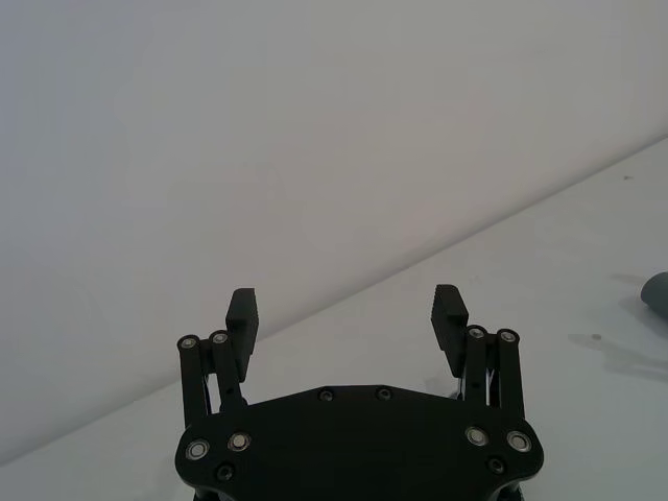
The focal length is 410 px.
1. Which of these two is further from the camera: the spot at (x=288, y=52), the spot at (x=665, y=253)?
spot at (x=665, y=253)
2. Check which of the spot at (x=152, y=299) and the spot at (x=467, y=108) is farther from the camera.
spot at (x=467, y=108)
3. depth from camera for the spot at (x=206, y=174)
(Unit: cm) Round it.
31
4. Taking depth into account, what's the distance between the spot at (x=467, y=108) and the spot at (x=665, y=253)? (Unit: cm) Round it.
22
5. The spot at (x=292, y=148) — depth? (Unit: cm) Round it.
33
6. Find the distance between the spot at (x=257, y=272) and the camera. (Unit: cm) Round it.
36
